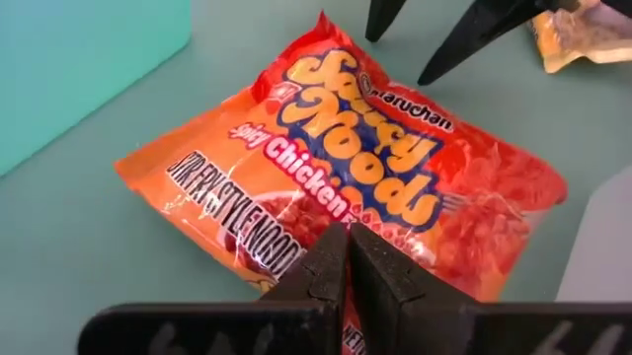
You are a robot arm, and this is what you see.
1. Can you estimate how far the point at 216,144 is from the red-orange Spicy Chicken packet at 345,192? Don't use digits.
five centimetres
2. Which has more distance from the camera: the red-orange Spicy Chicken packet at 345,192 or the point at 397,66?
the point at 397,66
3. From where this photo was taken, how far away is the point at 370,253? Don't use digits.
eight centimetres
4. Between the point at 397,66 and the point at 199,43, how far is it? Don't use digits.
twelve centimetres
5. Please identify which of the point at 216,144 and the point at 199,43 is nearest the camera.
the point at 216,144
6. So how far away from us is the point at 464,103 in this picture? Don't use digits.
nineteen centimetres
